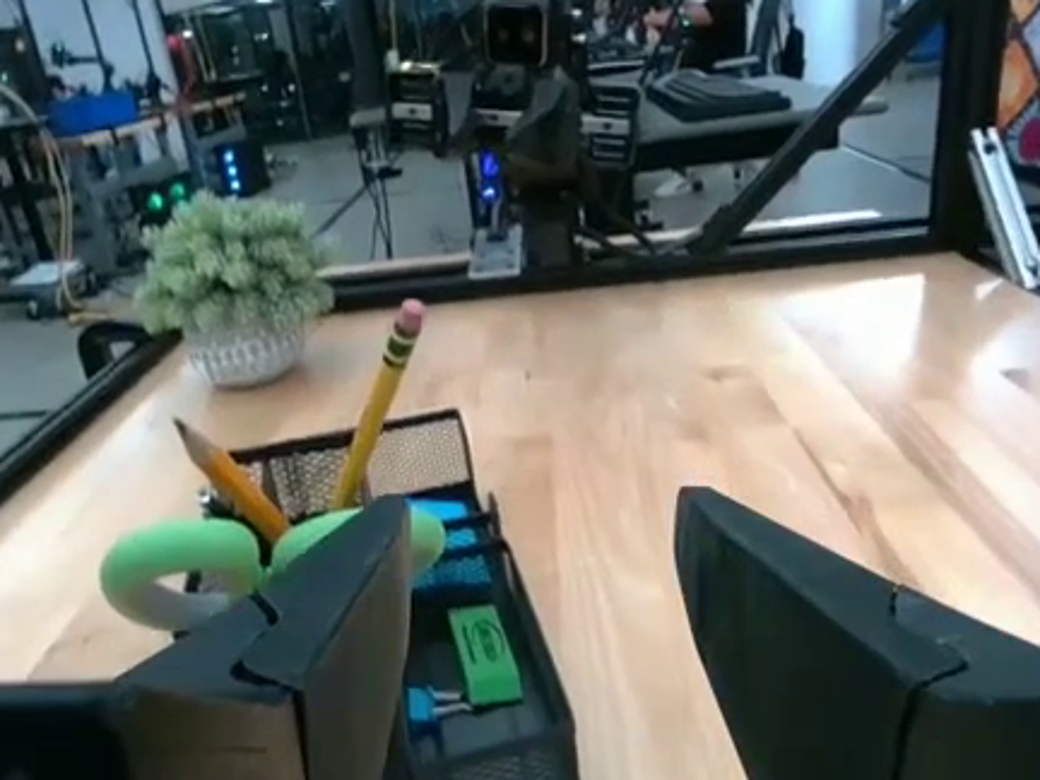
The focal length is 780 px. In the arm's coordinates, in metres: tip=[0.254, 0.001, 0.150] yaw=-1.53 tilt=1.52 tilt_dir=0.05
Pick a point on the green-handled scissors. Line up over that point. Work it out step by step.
Green-handled scissors: at (208, 562)
Spot straight below the gripper: below the picture
Error right in the picture: about -0.065 m
Error up in the picture: about 0.034 m
Picture right, in the arm's axes = (cos(yaw), sin(yaw)) = (cos(-1.53), sin(-1.53)) = (0.041, -0.999)
Picture up, in the arm's axes = (-sin(yaw), cos(yaw)) = (0.999, 0.041)
Move = error right * picture right + error up * picture up = -0.065 * (0.041, -0.999) + 0.034 * (0.999, 0.041) = (0.031, 0.066) m
Goal = tip + move = (0.254, 0.001) + (0.031, 0.066) = (0.285, 0.067) m
Length of the move = sqrt(0.031^2 + 0.066^2) = 0.073 m
Lined up to begin with (within 0.02 m)? 0.073 >= 0.02, so no
